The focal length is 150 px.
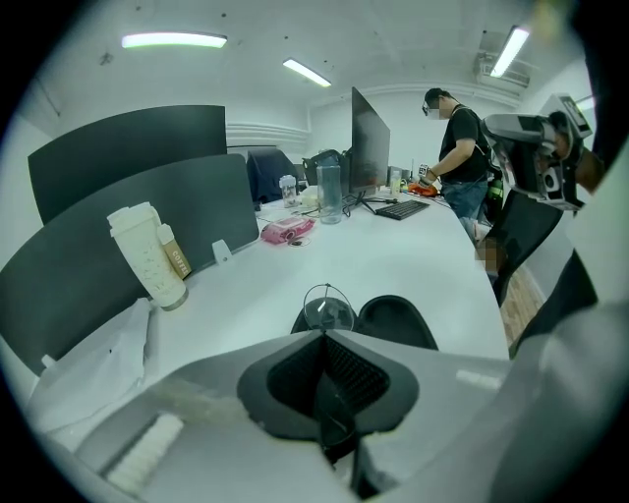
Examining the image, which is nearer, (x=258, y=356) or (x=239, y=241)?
(x=258, y=356)

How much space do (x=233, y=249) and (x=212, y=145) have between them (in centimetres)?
35.4

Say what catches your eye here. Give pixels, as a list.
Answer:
- glasses (327, 308)

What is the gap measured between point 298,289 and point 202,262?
25.2 centimetres

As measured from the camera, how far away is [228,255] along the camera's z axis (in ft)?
1.148

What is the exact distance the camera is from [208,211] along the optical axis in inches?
11.30

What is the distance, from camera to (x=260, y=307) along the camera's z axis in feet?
0.749

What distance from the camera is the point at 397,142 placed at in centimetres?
231.8

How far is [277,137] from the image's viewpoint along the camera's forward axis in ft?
9.256

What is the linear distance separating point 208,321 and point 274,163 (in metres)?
1.237

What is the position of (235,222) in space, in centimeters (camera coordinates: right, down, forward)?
(-21.6, -8.4, 34.9)

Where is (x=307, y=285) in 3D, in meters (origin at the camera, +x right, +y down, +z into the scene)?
(-0.022, 0.056, 0.269)

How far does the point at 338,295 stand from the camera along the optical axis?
0.243 meters

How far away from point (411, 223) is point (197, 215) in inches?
26.33

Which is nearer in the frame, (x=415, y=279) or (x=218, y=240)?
(x=415, y=279)

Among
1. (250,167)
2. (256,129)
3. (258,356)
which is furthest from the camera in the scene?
(256,129)

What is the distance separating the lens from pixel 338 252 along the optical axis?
36.1 centimetres

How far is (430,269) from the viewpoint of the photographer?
0.905ft
